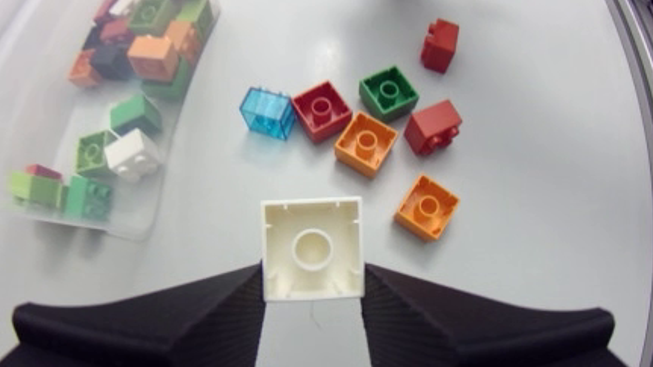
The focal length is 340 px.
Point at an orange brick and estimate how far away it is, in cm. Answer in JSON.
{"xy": [362, 146], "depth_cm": 23.3}
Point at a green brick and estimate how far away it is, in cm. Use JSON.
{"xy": [390, 97], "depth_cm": 23.2}
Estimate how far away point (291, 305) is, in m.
0.215
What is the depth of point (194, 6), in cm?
23.9
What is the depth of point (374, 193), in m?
0.234
